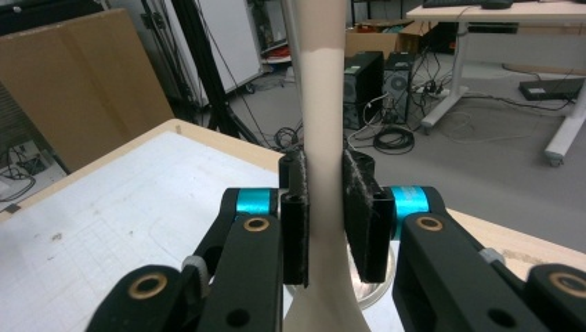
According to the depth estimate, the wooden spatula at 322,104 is 0.09 meters from the camera.
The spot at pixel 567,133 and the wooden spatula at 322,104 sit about 1.79 meters from each other.
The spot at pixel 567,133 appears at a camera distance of 1.37 meters.
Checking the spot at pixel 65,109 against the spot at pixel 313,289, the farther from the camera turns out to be the spot at pixel 65,109.
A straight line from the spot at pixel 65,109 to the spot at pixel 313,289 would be 2.13 meters long.
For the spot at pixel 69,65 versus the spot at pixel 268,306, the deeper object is the spot at pixel 69,65.
